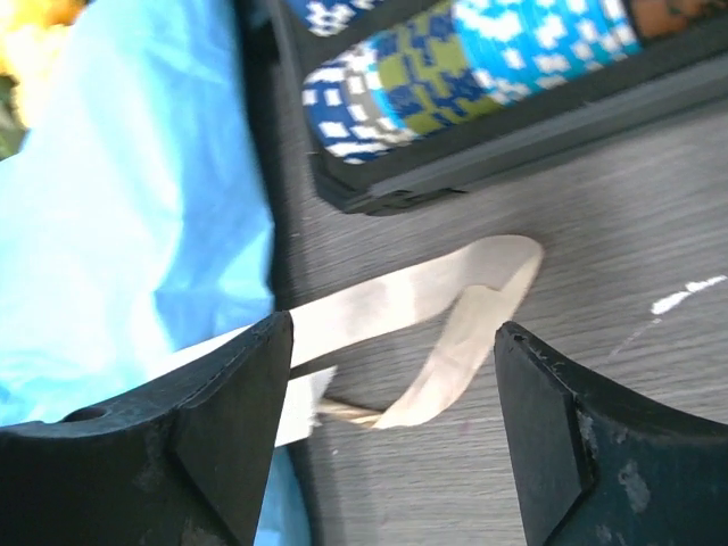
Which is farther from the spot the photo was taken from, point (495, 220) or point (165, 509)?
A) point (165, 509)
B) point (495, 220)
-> B
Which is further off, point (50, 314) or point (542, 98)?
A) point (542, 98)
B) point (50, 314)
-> B
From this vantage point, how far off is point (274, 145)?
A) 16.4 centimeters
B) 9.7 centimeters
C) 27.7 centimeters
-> C
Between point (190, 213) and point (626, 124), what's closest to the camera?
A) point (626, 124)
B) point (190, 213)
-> A
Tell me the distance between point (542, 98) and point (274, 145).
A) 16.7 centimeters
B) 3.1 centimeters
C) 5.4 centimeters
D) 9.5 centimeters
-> A
